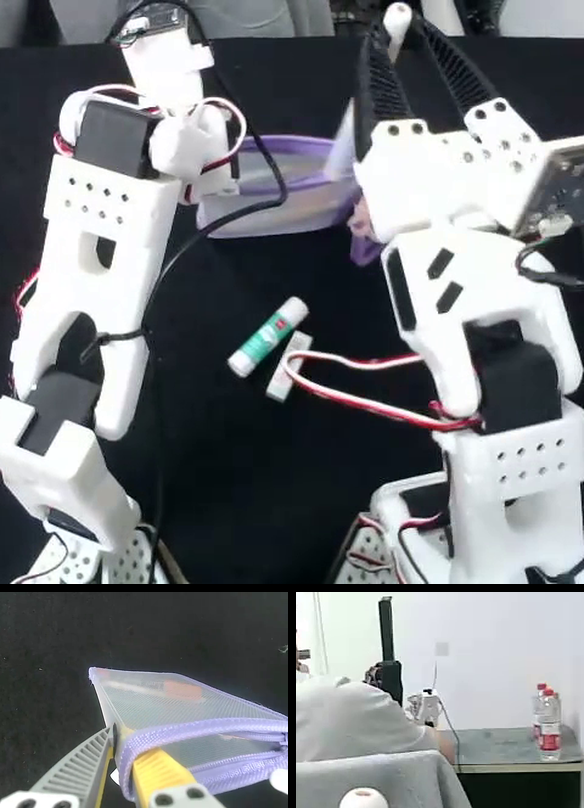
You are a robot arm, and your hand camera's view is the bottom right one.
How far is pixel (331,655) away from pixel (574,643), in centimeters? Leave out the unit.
98.2

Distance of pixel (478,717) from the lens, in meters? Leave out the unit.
1.992

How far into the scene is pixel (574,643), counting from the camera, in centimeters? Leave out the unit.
172.3

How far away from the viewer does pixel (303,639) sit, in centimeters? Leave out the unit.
214.3

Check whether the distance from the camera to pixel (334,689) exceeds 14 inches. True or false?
true

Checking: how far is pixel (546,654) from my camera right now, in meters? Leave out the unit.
1.895

